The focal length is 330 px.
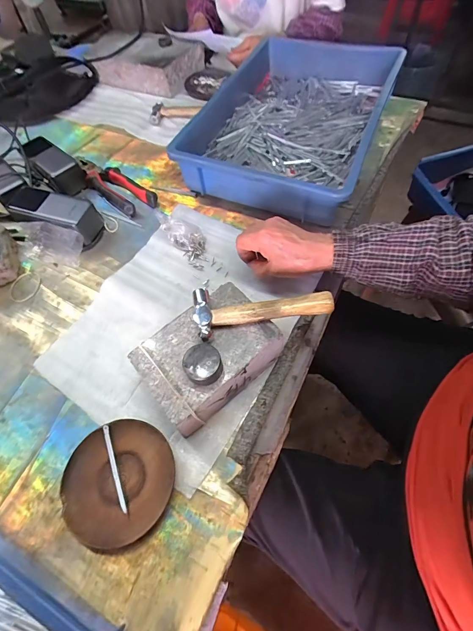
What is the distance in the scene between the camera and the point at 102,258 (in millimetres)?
514

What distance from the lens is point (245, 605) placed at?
2.354ft

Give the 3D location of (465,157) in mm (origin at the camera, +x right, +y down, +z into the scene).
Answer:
(455, -314, 652)

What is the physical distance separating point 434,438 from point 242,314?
232 millimetres

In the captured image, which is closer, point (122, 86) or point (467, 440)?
point (467, 440)

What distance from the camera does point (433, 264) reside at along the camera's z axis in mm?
353

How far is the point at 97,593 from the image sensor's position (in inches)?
12.05

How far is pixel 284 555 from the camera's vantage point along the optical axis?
1.242 feet

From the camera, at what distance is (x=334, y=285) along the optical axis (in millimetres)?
435

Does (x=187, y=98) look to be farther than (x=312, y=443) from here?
No

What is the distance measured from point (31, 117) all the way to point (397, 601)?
3.387ft

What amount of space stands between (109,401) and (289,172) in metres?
0.48

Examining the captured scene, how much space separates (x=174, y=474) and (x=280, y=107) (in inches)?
27.27

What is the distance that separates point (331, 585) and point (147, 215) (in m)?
0.56

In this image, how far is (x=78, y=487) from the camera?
0.34m

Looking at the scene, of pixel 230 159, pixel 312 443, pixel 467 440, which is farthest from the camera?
pixel 312 443

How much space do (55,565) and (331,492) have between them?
29.8 cm

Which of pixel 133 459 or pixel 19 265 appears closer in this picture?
pixel 133 459

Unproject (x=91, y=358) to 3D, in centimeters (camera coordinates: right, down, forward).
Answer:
(-18.6, 5.5, 42.2)

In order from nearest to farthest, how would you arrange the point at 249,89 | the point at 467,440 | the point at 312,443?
the point at 467,440, the point at 249,89, the point at 312,443

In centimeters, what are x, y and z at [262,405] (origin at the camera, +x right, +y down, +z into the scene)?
(2.9, 10.1, 37.1)

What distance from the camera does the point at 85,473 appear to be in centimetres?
34.8

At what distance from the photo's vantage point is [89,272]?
500mm
